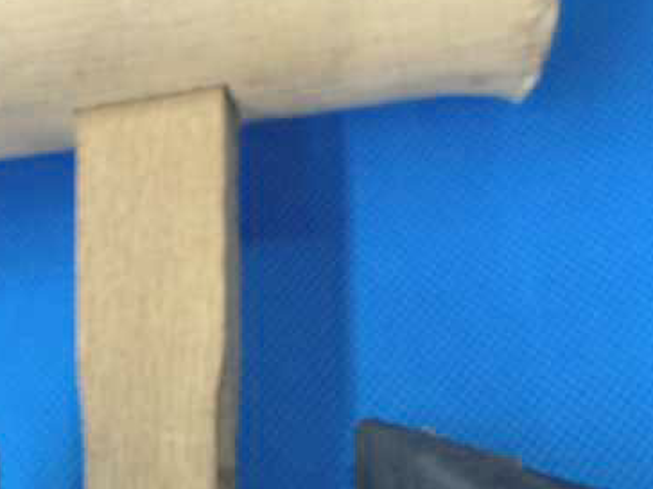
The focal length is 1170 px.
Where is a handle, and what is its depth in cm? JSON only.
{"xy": [158, 303], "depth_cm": 15.1}
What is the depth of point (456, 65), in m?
0.153
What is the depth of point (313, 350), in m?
0.149
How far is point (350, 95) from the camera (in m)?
0.157
